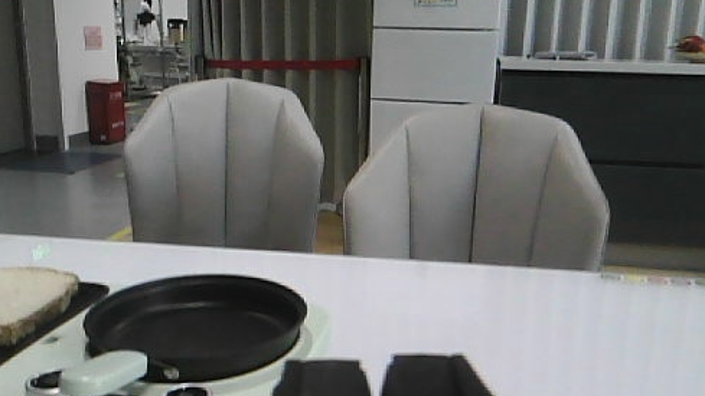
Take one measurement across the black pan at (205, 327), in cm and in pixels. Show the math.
Real span: about 15.4 cm
Opposite edges: (87, 332), (300, 324)
Apparent span = sqrt((300 - 87)^2 + (332 - 324)^2) = 213 px
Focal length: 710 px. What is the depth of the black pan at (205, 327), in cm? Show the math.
Depth = focal length * real span / apparent span = 710 * 15.4 / 213 = 51.3 cm
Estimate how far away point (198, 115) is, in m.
1.823
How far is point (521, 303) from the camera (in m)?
0.799
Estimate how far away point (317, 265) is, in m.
0.907
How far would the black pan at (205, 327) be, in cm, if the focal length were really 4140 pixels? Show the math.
Depth = focal length * real span / apparent span = 4140 * 15.4 / 213 = 299.3 cm
